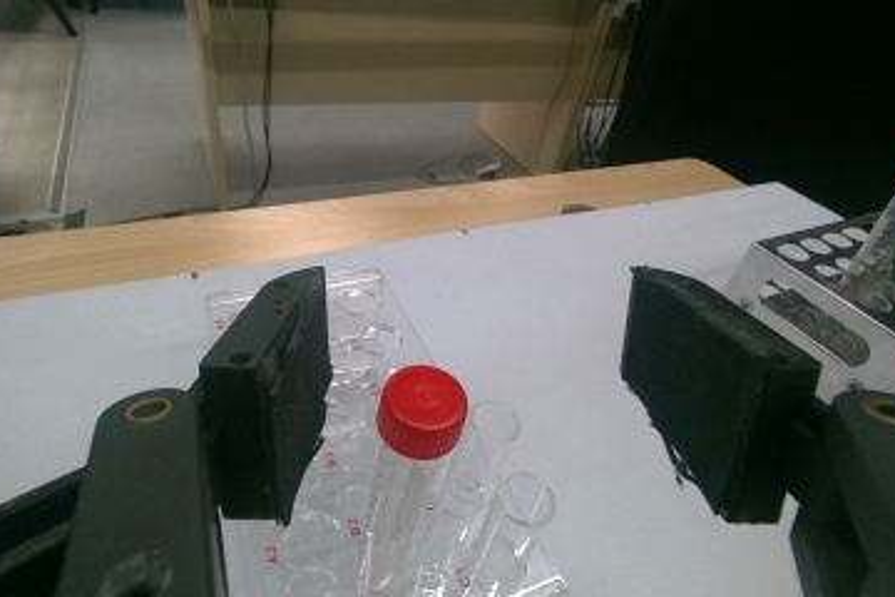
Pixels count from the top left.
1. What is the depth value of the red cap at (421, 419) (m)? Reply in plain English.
The red cap at (421, 419) appears at a camera distance of 0.123 m.
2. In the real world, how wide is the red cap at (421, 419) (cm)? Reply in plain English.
A gripper closing on the red cap at (421, 419) needs an opening of about 2.0 cm.
